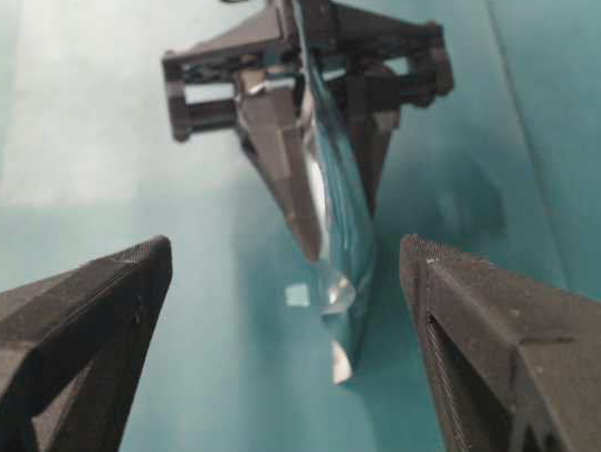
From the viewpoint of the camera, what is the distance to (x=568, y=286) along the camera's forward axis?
16.63 inches

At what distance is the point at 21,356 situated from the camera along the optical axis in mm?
90

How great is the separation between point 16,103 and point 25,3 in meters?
0.096

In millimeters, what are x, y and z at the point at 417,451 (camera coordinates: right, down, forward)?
(62, 119, 386)

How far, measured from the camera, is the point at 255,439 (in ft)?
1.293

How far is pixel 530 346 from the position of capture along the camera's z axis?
8.9 centimetres

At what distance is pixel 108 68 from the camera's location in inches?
20.55

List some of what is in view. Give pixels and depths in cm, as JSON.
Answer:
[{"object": "bag", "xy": [341, 250], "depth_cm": 29.8}]

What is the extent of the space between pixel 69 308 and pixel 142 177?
380 millimetres

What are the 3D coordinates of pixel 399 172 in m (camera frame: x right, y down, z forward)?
(0.063, -0.034, 0.467)

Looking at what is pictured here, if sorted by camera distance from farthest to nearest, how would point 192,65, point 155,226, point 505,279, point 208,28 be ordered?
point 208,28
point 155,226
point 192,65
point 505,279

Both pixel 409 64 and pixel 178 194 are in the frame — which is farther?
pixel 178 194

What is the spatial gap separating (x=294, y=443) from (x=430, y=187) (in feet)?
0.587

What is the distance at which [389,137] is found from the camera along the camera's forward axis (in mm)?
386

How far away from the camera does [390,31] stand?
375 mm

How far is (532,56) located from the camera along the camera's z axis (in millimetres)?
503

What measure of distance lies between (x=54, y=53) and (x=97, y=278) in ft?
1.507

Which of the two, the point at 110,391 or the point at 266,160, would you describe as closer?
the point at 110,391
